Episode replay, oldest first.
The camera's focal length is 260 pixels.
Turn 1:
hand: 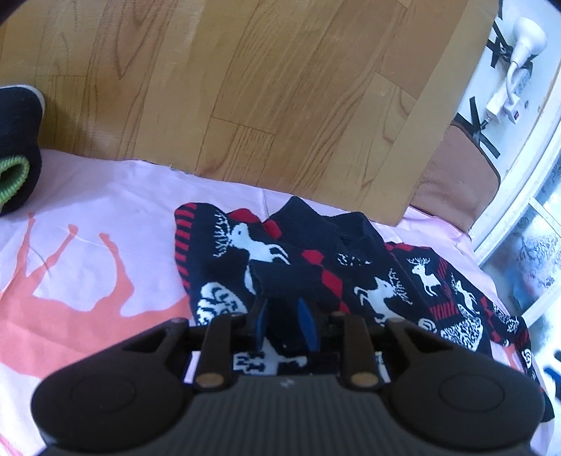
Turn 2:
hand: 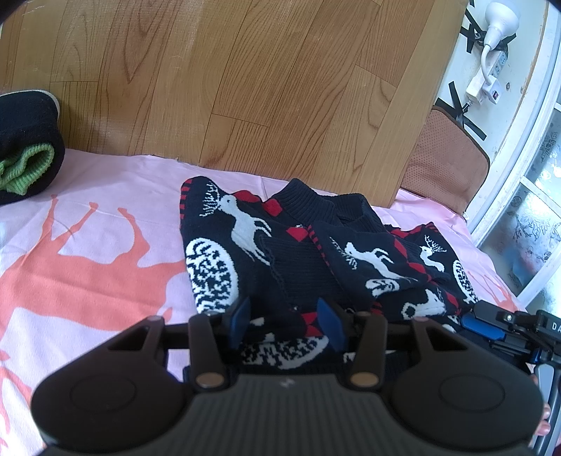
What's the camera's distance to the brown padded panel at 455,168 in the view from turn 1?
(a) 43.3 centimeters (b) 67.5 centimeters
a
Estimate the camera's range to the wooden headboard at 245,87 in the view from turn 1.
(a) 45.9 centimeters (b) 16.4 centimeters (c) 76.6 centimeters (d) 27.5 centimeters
d
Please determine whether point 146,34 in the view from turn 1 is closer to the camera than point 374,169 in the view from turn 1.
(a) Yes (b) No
a
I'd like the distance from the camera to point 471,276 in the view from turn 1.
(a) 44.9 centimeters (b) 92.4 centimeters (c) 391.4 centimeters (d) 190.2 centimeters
a
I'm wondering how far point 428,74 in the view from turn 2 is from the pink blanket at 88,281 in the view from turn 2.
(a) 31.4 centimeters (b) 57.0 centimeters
b
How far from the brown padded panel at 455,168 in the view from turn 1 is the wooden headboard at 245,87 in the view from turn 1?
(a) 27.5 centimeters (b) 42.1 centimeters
b
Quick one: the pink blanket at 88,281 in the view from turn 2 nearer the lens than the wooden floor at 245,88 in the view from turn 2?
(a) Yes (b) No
a
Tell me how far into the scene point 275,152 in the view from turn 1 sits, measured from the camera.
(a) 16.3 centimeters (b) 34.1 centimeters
b
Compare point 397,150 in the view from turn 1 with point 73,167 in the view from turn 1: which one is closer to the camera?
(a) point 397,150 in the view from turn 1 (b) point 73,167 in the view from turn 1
b
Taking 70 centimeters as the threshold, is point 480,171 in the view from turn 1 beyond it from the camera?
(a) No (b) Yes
a
